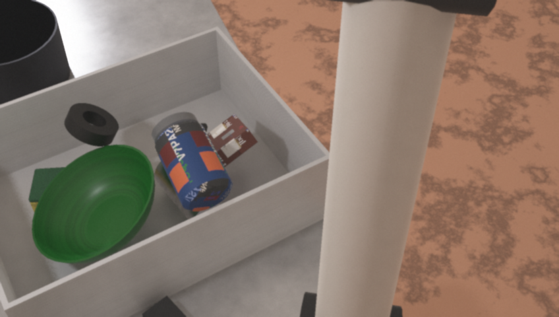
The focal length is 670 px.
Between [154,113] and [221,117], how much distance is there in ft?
0.336

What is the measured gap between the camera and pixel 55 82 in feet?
3.449

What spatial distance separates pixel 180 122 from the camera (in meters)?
0.816

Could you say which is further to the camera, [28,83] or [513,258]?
[513,258]

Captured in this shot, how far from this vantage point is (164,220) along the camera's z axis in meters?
0.899

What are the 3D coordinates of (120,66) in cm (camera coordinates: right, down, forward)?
(-22.0, -12.7, 93.4)

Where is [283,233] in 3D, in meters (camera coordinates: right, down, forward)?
(0.005, 0.097, 0.873)

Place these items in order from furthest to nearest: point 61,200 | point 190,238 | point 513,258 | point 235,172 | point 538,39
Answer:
point 538,39 → point 513,258 → point 235,172 → point 61,200 → point 190,238

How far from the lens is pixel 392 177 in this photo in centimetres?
42.7

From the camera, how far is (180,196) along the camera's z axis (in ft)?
2.586

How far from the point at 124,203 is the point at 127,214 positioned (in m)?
0.020

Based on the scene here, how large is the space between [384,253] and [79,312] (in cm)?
41.3

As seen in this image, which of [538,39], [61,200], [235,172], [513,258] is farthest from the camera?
[538,39]

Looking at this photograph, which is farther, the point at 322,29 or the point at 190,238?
the point at 322,29

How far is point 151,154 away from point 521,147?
159.2 centimetres

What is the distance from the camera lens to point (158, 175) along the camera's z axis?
89.3 cm

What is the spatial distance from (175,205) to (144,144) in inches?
4.98

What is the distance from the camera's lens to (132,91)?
3.200 feet

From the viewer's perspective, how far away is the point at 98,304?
2.486 feet

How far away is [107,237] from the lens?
0.837m

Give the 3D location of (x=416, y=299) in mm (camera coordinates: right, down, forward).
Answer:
(375, 386, 1851)

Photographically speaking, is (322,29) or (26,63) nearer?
(26,63)

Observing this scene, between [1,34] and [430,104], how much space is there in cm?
92.2
